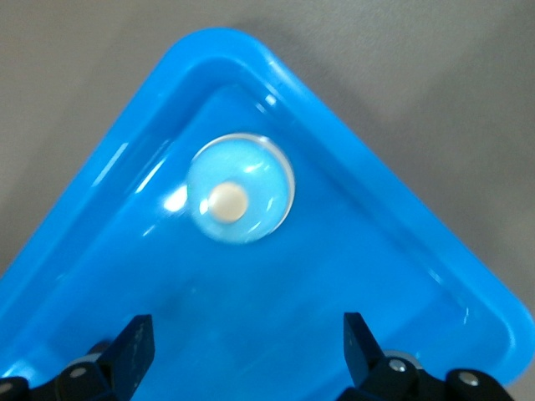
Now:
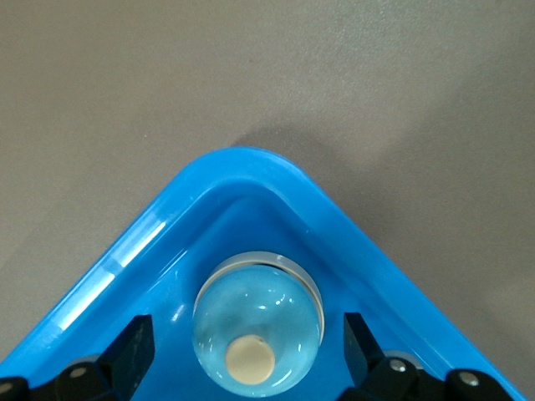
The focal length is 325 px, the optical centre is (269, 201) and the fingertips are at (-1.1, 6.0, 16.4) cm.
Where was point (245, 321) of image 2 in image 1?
[226, 176]
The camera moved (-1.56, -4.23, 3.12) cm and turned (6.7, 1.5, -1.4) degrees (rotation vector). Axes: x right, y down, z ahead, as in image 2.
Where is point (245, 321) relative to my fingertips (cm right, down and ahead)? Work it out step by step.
Match in image 1: (226, 176)
Lens distortion: small
Without the rotation = (226, 176) rotated by (-6.7, -1.5, 1.4) degrees = (218, 213)
Disparity in y = 213 - 321 = -108 px
Pixels from centre = 213 - 201 = 12 px
Depth = (focal length · move down - pixels from centre · move ahead) / disparity = (325 · (-4.23) - 12 · 3.12) / (-108) = (-1374.75 - 37.44) / (-108) = -1412.19 / (-108) = 13.1 cm
Right of the camera = (x - centre x) · depth / focal length = (245 - 269) · 13.1 / 325 = -1.0 cm
Down from the camera = (y - centre y) · depth / focal length = (321 - 201) · 13.1 / 325 = 4.8 cm
From the fingertips = (right, down, depth) - fingertips = (-1.0, 4.8, 13.1) - (-1.1, 6.0, 16.4) = (0.1, -1.2, -3.3) cm
Would closing now pinch that exact spot? maybe
